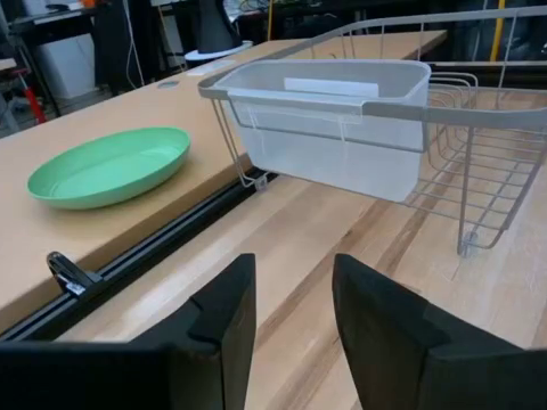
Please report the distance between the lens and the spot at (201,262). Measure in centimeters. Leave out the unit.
37.9

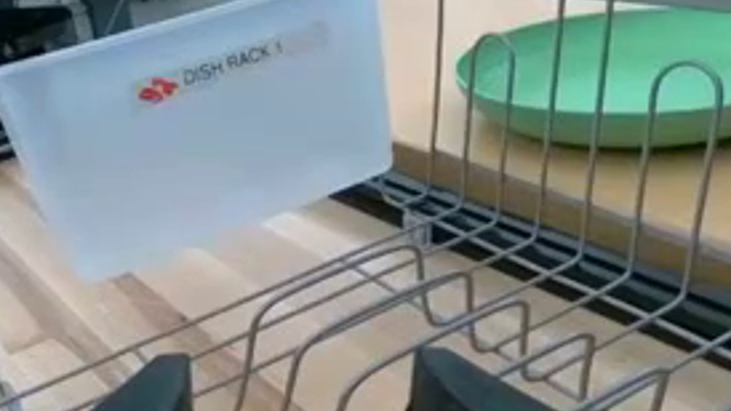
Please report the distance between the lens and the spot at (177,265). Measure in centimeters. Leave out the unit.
51.3

